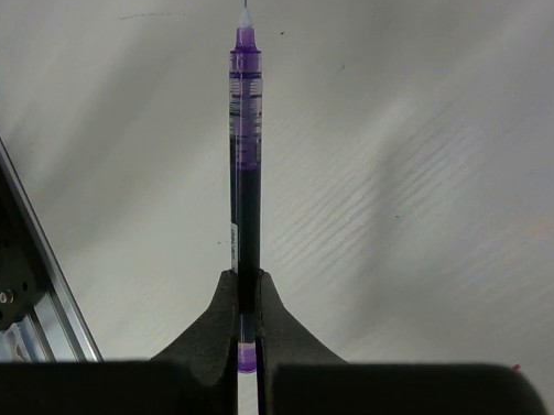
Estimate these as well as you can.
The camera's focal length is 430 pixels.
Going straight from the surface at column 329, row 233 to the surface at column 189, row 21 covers 0.15 m.
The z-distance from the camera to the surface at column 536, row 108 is 0.17 m.
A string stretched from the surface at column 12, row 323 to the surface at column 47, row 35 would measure 0.22 m.
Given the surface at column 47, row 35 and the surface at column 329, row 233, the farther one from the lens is the surface at column 47, row 35.
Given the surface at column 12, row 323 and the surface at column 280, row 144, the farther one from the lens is the surface at column 12, row 323.
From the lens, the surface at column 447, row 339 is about 0.18 m away.
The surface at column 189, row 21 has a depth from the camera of 0.25 m.
